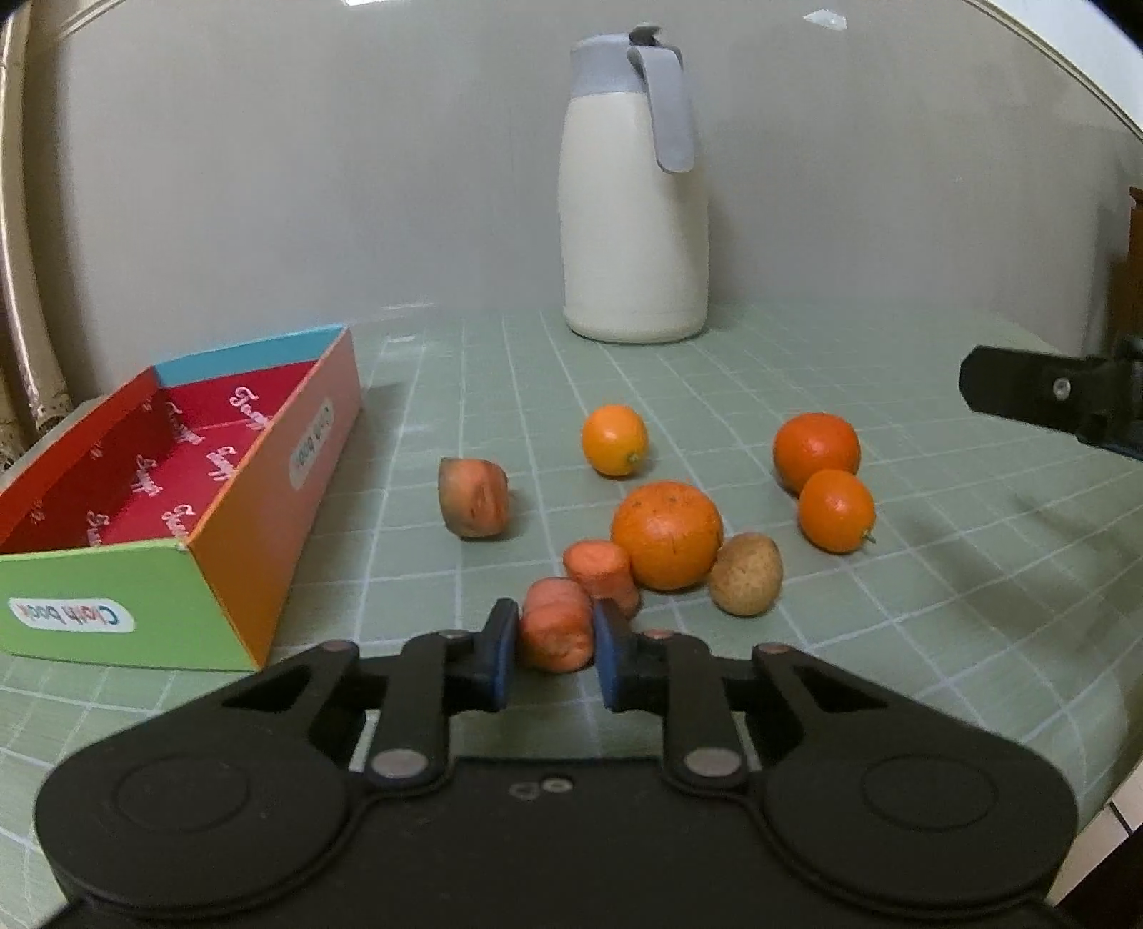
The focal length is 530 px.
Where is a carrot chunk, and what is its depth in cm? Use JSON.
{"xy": [556, 633], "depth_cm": 14.4}
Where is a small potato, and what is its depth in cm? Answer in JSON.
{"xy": [745, 574], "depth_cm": 16.0}
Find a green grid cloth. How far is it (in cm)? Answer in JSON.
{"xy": [965, 572], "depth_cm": 17.1}
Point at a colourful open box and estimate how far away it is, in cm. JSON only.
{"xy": [172, 494], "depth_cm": 24.9}
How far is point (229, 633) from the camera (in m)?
0.14
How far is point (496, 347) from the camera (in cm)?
43.7
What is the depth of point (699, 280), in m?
0.41
